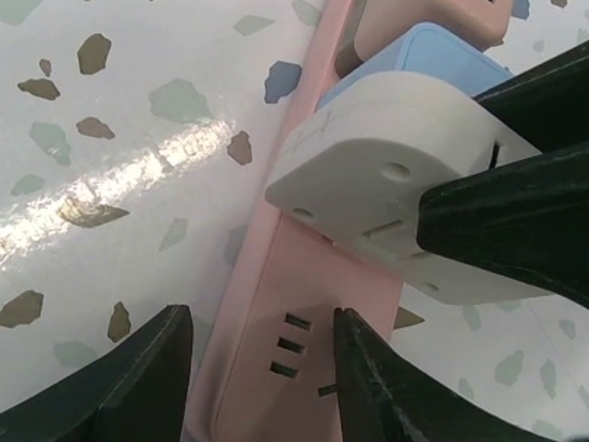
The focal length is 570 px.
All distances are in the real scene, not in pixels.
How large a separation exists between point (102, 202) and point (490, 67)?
107 millimetres

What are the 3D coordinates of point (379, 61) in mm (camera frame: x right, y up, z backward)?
(20, 37, -131)

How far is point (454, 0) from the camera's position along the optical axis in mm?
132

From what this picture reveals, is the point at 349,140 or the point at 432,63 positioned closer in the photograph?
the point at 349,140

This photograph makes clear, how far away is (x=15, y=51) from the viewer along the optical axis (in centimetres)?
15.6

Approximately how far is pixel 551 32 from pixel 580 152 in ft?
0.698

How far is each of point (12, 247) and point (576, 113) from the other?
0.134m

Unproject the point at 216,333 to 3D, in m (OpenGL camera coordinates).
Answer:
(-0.022, -0.031, -0.158)

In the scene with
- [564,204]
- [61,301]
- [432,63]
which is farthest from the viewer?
[61,301]

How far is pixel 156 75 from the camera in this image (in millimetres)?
173

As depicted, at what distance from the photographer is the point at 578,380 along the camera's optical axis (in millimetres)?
226

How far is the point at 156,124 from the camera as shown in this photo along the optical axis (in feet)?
0.557

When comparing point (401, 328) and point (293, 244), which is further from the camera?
point (401, 328)

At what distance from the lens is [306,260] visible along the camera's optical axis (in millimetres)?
151

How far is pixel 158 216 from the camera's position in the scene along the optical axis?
16.4 centimetres

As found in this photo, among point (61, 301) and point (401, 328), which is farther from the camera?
point (401, 328)

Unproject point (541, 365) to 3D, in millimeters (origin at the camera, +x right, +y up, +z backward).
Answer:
(96, -56, -219)

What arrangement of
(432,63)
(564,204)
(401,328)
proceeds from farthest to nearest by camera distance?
(401,328) → (432,63) → (564,204)

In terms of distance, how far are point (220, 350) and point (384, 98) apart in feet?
0.260

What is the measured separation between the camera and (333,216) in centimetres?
12.9

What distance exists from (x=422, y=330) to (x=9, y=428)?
149mm

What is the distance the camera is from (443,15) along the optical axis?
13.4 centimetres
